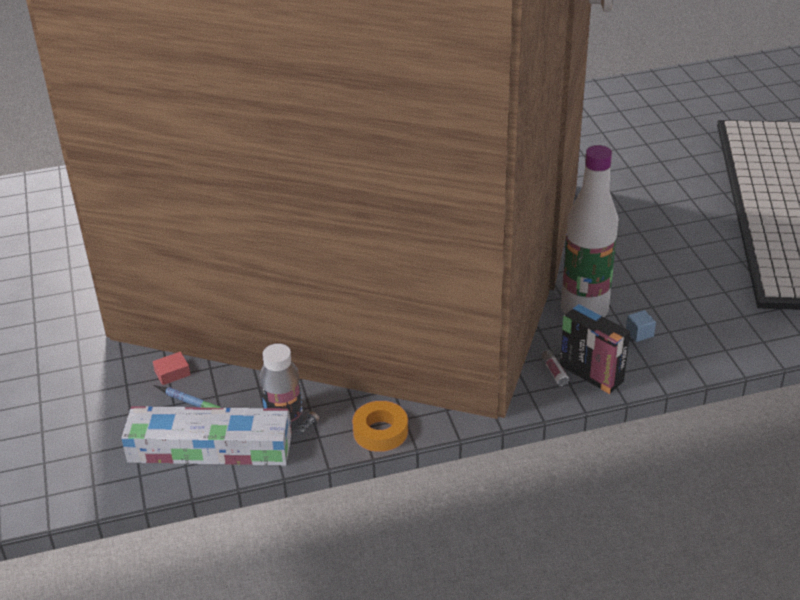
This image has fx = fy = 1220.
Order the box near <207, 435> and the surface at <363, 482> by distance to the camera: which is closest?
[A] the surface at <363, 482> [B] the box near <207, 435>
[B] the box near <207, 435>
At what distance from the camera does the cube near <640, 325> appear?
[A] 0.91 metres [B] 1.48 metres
[B] 1.48 metres
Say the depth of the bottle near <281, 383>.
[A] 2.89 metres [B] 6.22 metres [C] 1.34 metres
[C] 1.34 metres
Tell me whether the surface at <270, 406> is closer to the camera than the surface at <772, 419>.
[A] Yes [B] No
[A] Yes
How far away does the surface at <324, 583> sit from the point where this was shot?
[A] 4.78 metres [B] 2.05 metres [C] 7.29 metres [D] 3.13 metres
[B] 2.05 metres
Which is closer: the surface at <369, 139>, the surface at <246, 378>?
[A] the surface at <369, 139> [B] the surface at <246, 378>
[A] the surface at <369, 139>
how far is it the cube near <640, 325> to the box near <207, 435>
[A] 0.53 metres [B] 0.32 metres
[A] 0.53 metres
